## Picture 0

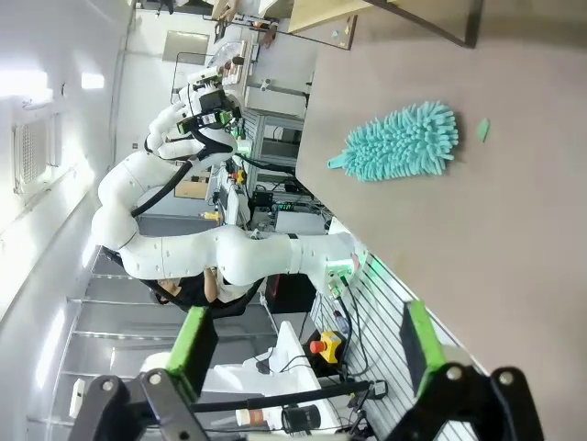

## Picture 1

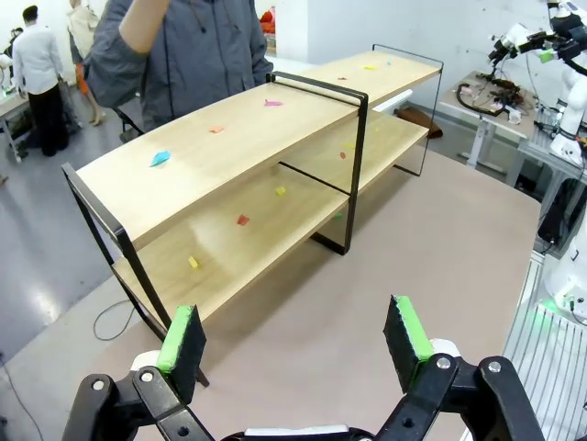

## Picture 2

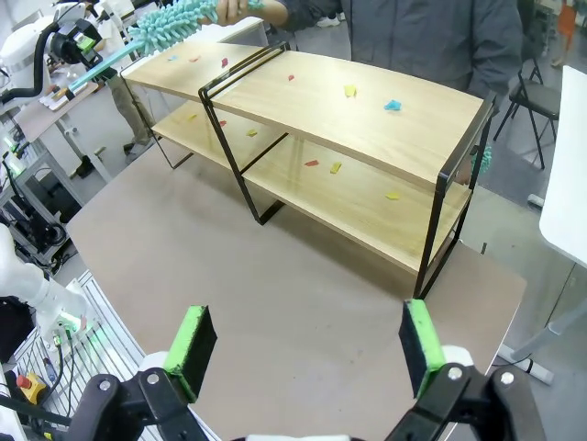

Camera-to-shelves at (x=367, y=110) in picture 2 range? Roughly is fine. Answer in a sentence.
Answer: The shelves at (x=367, y=110) in picture 2 sits about 42 cm away.
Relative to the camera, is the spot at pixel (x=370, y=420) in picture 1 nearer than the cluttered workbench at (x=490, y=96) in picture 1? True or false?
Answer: True.
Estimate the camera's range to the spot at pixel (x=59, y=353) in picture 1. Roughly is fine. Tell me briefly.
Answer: Estimated at 132 cm.
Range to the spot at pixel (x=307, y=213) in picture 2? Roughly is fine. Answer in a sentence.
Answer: Its depth is about 58 cm.
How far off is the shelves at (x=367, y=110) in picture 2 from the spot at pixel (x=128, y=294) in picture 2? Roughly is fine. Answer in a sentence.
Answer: My estimate is 68 cm.
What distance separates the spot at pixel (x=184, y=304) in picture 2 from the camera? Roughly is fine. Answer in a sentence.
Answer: It's 69 cm away.
